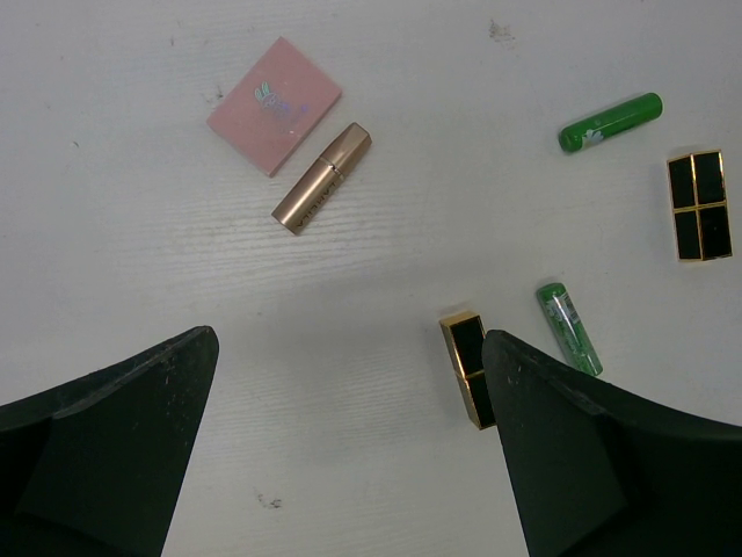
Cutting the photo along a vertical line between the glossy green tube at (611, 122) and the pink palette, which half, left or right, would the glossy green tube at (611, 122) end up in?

right

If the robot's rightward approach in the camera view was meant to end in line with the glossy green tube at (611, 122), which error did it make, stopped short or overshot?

stopped short

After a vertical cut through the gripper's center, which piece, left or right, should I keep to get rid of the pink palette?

right

